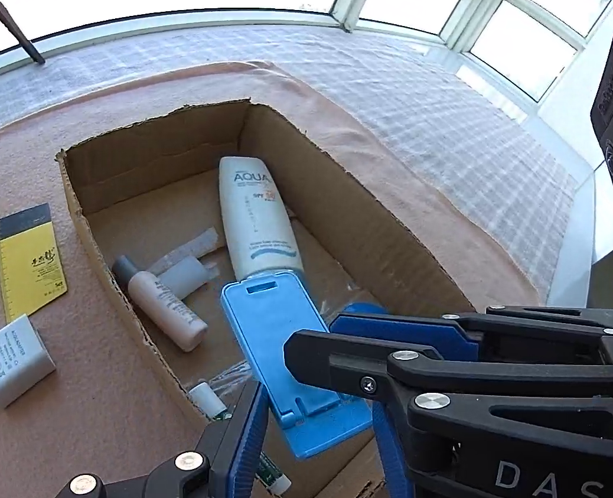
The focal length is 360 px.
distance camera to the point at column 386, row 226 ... 24.8 cm
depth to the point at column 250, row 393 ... 10.6 cm
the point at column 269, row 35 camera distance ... 61.4 cm
